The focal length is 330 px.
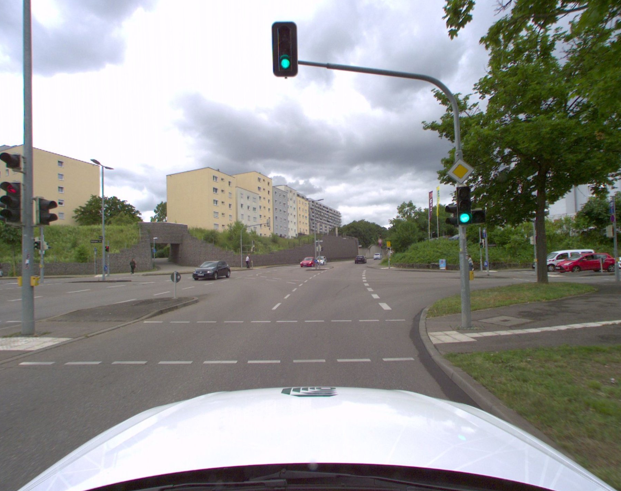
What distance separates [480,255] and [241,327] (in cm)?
3385

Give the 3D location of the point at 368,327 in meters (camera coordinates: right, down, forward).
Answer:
(1.32, 1.88, 7.64)

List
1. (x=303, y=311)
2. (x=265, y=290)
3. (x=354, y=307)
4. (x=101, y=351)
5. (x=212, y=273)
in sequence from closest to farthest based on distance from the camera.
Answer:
(x=101, y=351) < (x=303, y=311) < (x=354, y=307) < (x=265, y=290) < (x=212, y=273)

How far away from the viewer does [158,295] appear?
14828 millimetres

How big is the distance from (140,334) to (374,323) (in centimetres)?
539

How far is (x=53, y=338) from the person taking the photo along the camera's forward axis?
21.2 ft

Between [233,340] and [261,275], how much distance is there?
2393 cm

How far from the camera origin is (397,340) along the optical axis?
630 cm

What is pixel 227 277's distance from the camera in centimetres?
2776

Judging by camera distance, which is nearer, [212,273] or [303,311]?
[303,311]

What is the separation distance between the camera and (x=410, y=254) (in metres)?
41.6

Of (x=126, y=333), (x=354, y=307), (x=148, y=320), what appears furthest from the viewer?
(x=354, y=307)

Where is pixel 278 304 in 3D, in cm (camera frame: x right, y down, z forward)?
(-116, 208, 1176)

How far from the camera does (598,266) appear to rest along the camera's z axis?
25802 mm

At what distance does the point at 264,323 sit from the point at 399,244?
39.9 meters

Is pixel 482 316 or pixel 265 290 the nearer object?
pixel 482 316

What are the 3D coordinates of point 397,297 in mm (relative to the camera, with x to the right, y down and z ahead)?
(3496, 2105, 13466)

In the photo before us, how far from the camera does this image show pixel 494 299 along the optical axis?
33.5 ft

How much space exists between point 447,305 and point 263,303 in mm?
6171

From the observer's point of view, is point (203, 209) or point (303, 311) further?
point (203, 209)

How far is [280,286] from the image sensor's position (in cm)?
1930

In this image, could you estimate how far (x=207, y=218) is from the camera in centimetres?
7102

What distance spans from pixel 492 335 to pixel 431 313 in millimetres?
2711
